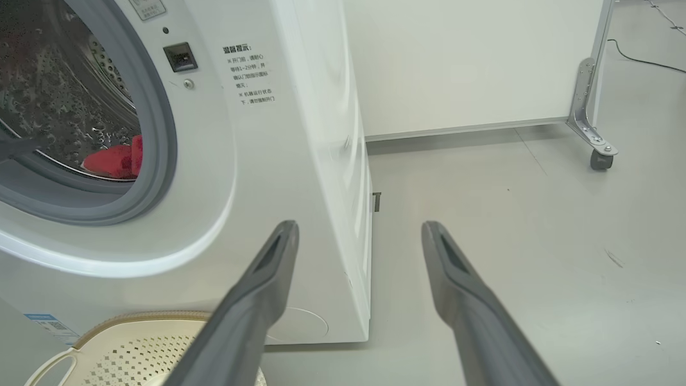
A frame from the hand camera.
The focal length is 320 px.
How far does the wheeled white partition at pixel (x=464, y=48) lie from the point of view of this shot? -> I'd say 763 mm.
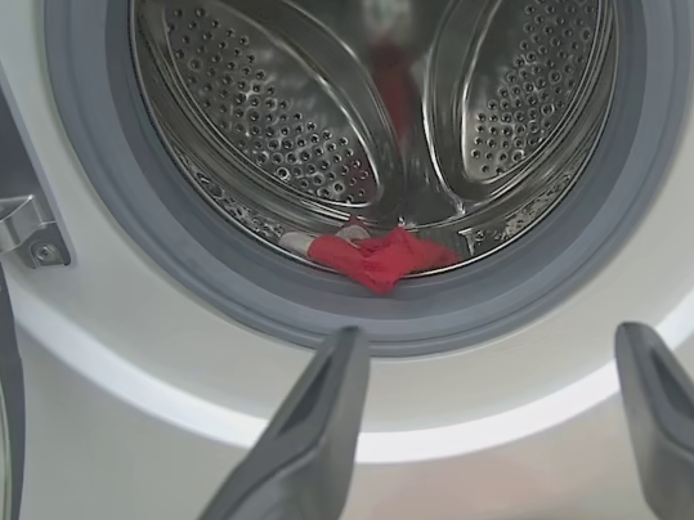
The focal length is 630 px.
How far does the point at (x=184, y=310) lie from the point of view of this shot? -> I'd say 373 mm.
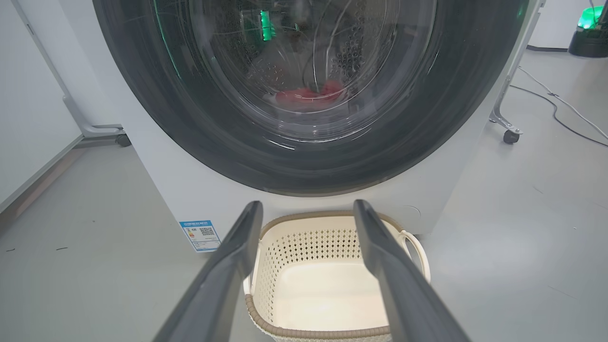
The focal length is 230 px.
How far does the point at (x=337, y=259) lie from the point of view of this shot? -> I'd say 491 mm.
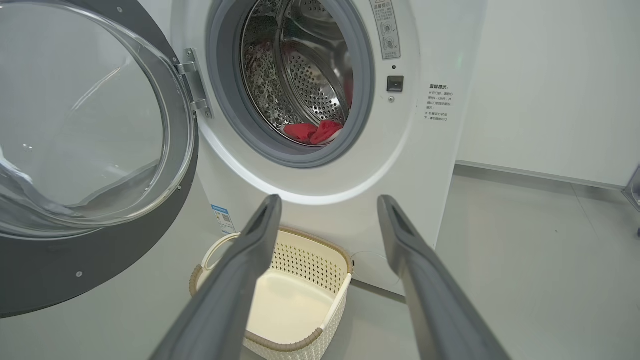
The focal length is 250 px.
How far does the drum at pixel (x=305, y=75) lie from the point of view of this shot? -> I'd say 673 mm.
